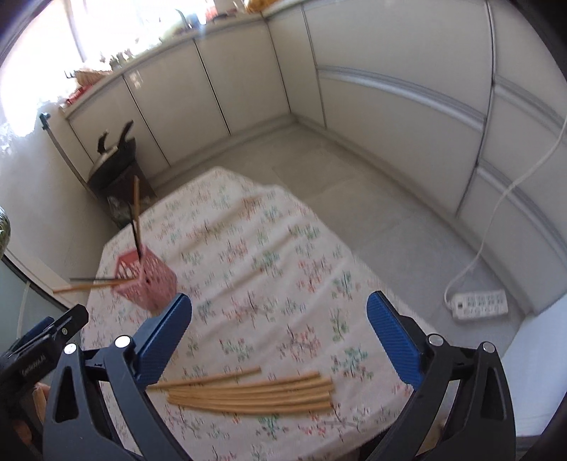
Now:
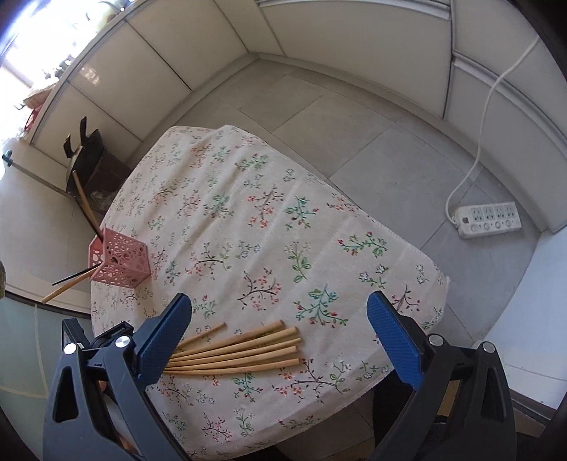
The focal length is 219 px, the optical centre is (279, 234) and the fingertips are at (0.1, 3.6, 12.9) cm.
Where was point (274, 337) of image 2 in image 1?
[308, 384]
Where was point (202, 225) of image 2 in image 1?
[248, 275]
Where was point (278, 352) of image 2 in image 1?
[309, 397]
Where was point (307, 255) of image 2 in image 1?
[346, 320]
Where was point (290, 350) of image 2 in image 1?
[321, 396]
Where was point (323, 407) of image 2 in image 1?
[341, 445]
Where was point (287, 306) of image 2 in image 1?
[324, 360]
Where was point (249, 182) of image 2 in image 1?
[300, 249]
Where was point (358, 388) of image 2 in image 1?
[374, 429]
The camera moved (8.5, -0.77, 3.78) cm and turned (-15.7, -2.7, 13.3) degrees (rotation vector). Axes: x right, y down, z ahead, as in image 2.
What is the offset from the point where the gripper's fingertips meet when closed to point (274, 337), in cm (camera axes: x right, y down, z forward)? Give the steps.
Same point in image 1: (308, 384)
Lens distortion: too large to triangulate
Estimated depth ≈ 21.2 cm
Right of the camera ≈ -0.6 cm
Down from the camera ≈ 10.8 cm
Offset = (right, down, depth) - fingertips = (-0.6, 10.8, 21.2) - (0.1, 3.6, 12.9) = (-0.7, 7.2, 8.3) cm
Would the fingertips close on that exact spot? no
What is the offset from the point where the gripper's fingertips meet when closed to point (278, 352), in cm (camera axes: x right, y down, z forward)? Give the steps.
Same point in image 1: (309, 397)
Lens distortion: too large to triangulate
Estimated depth ≈ 20.2 cm
Right of the camera ≈ -0.2 cm
Down from the camera ≈ 12.2 cm
Offset = (right, down, depth) - fingertips = (-0.2, 12.2, 20.2) - (0.1, 3.6, 12.9) = (-0.3, 8.6, 7.3) cm
Would the fingertips close on that exact spot? no
